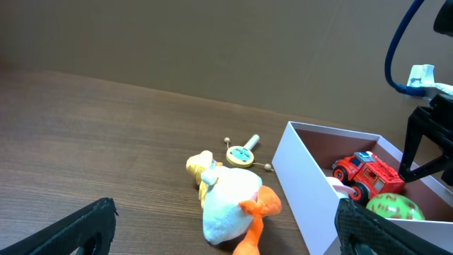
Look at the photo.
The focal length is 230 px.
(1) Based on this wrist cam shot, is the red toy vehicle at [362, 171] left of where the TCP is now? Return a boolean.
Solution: False
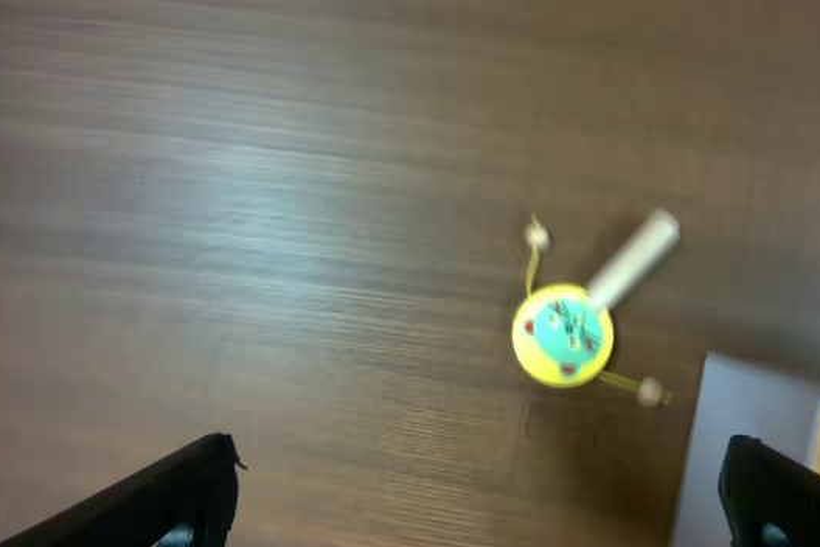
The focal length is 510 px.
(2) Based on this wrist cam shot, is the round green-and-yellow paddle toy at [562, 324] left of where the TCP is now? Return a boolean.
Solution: False
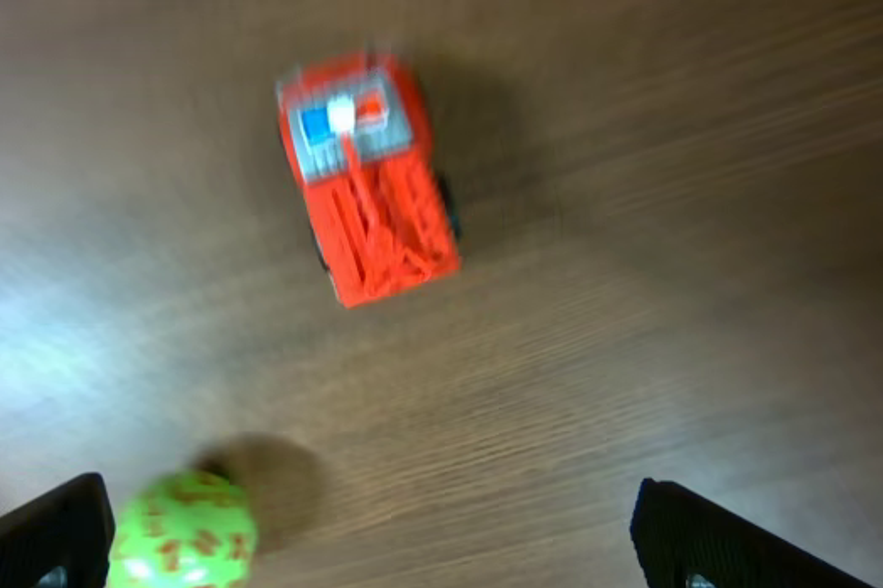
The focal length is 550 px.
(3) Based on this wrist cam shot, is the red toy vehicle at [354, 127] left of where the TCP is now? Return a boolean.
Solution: True
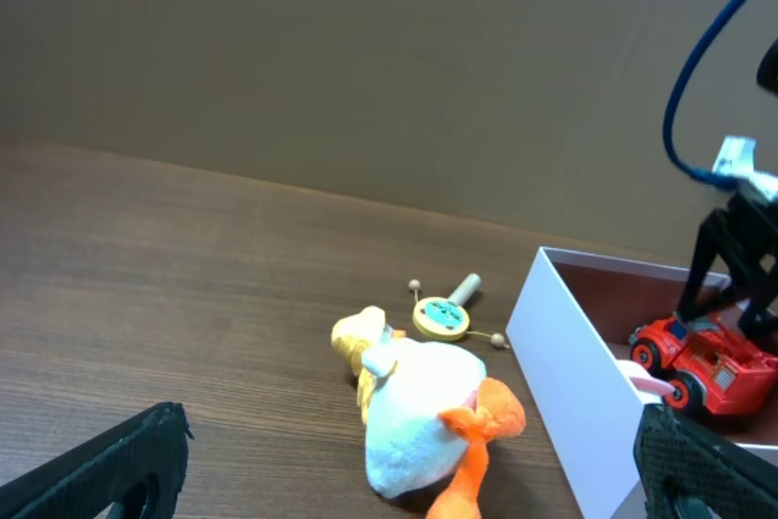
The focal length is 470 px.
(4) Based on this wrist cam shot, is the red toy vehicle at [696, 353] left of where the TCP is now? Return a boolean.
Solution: False
